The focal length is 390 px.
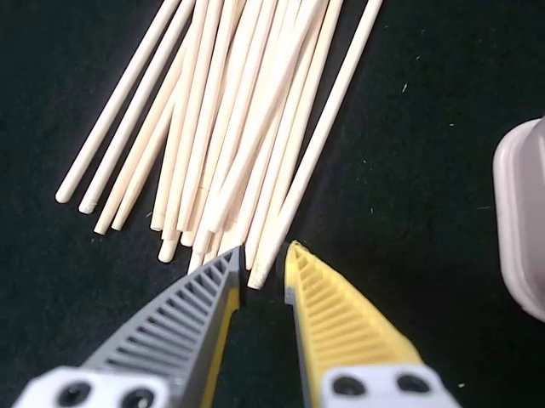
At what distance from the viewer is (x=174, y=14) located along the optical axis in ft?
0.579

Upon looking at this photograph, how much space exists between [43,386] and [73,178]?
0.112 m

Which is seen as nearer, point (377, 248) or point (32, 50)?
point (377, 248)

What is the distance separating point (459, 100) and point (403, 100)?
20mm

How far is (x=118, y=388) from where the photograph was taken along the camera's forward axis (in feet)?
0.232

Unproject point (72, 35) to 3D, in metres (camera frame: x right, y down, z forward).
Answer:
(-0.090, -0.078, 0.184)

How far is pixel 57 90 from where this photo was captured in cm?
17.9

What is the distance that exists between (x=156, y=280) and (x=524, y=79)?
0.160 meters

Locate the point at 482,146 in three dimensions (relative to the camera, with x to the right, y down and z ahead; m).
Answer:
(0.080, -0.019, 0.142)

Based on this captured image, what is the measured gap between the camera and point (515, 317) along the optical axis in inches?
5.09

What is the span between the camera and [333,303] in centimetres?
10.1

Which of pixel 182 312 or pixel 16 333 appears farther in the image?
pixel 16 333

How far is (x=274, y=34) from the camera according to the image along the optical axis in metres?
0.161

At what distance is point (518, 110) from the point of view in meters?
0.142

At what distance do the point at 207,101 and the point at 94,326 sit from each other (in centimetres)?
10.1

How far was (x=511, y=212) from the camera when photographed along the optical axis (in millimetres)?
132

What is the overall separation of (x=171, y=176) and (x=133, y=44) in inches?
2.73

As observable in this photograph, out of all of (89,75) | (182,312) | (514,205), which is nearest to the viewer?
(182,312)

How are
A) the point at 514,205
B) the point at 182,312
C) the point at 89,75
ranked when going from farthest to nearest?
the point at 89,75 > the point at 514,205 > the point at 182,312

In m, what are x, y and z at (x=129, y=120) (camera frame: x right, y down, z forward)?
(-0.057, -0.034, 0.167)

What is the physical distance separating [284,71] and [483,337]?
0.119 meters

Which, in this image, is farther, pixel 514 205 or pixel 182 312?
pixel 514 205

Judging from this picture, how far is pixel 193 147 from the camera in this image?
6.10 inches
